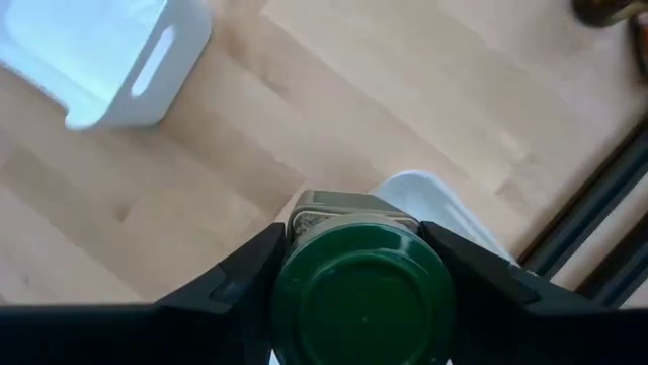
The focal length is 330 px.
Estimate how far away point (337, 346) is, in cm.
7.3
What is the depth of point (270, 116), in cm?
29.7
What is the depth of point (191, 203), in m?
0.309
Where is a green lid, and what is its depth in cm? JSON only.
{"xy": [362, 300], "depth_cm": 7.3}
